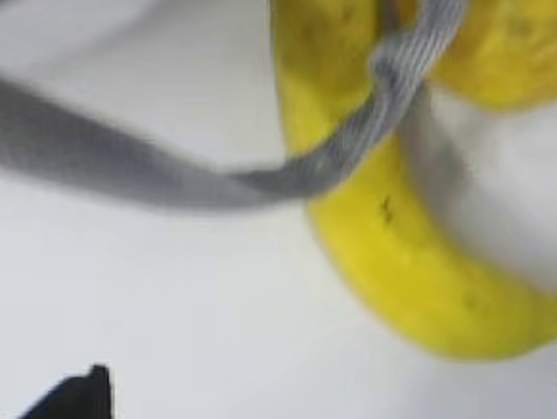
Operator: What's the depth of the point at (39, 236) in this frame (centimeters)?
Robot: About 35.5 centimeters
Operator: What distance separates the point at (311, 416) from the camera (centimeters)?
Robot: About 32.9 centimeters
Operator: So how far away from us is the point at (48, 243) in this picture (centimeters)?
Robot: About 35.4 centimeters
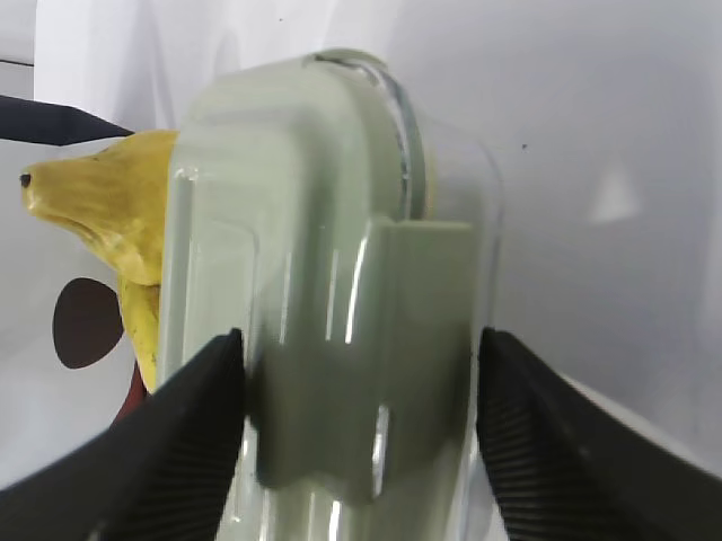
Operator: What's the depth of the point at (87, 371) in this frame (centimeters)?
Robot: About 34.0 centimeters
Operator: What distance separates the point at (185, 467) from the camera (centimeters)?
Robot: About 8.2 centimeters
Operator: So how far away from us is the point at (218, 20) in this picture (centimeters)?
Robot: About 29.8 centimeters
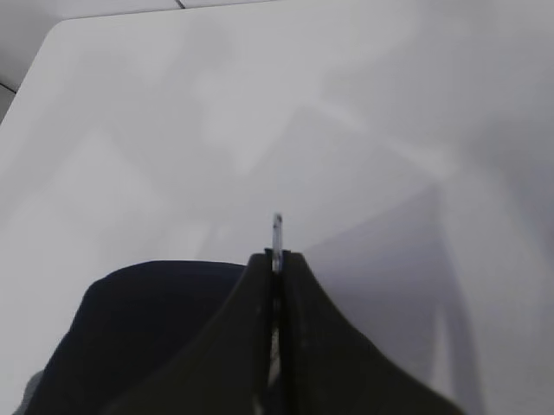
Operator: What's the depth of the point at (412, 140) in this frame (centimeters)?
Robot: About 35.1 centimeters
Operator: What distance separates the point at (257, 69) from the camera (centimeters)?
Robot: About 45.5 centimeters
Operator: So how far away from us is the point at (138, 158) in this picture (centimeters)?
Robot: About 47.8 centimeters
